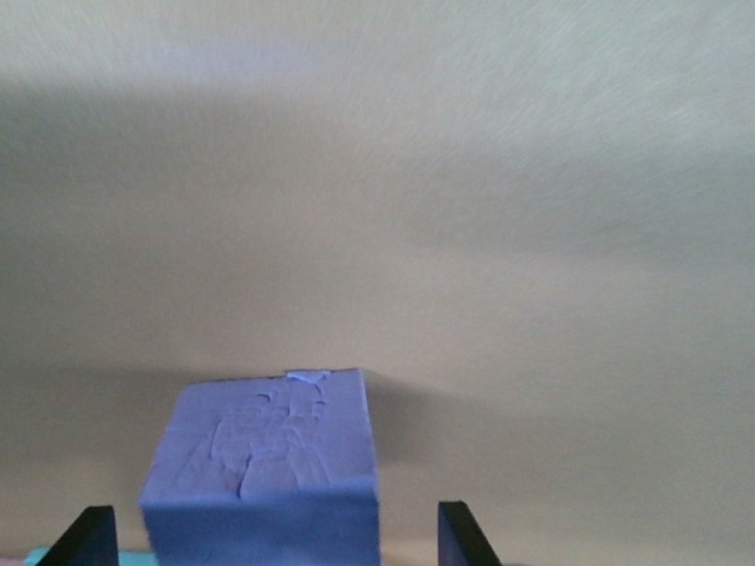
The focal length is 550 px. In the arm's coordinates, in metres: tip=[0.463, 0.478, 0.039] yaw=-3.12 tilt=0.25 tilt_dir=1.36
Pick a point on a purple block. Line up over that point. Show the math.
Purple block: pixel (268, 513)
Where the gripper would land: (279, 510)
Gap right in the picture ≈ -0.001 m
Gap up in the picture ≈ 0.017 m
Picture right, in the arm's axes = (cos(yaw), sin(yaw)) = (cos(-3.12), sin(-3.12)) = (-1.000, -0.022)
Picture up, in the arm's axes = (-sin(yaw), cos(yaw)) = (0.022, -1.000)
Move = gap right × picture right + gap up × picture up = -0.001 × (-1.000, -0.022) + 0.017 × (0.022, -1.000) = (0.001, -0.017) m
New position = tip + move = (0.463, 0.478) + (0.001, -0.017) = (0.464, 0.461) m
Distance to move = √(0.001² + (-0.017)²) = 0.017 m
Lined up before the move (within 0.02 m)? 0.017 < 0.02, so yes
